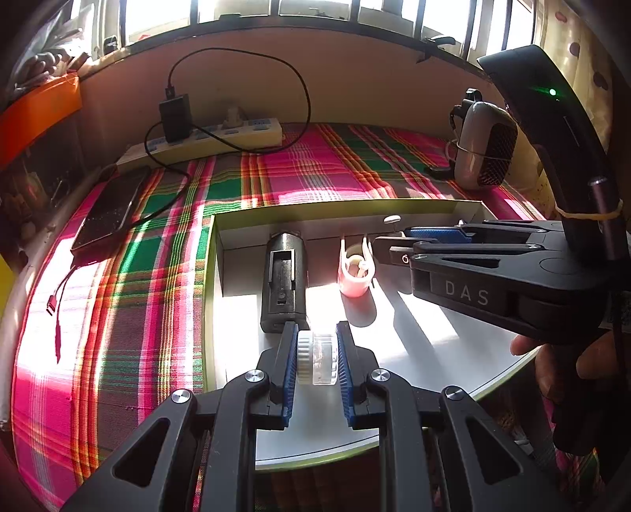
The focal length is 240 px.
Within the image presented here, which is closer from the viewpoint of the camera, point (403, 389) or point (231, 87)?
point (403, 389)

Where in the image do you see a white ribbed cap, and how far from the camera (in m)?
(318, 357), 0.104 m

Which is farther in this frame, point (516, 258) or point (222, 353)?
point (222, 353)

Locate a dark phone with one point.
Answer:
[109,213]

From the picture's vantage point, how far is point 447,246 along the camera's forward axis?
10.4 cm

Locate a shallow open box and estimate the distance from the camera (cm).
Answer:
(347, 207), 17.0 cm

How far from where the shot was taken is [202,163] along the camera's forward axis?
27.6cm

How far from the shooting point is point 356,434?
0.102 meters

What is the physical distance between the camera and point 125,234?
7.11 inches

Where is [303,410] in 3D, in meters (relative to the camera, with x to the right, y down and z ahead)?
(-0.006, 0.074, 0.109)

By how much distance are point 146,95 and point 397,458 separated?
52.4cm

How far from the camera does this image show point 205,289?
11.1 centimetres

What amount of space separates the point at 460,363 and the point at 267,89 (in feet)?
1.528

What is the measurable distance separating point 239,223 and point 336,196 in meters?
0.109

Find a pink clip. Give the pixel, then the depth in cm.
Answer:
(355, 272), 15.3 cm

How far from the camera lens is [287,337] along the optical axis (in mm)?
104

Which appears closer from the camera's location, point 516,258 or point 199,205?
point 516,258

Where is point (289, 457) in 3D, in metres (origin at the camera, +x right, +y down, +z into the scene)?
(-0.013, 0.093, 0.091)

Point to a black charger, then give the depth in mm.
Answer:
(175,119), 253 mm

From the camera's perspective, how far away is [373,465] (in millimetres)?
91

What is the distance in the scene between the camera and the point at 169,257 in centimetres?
16.8

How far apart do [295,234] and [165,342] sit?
0.110 m
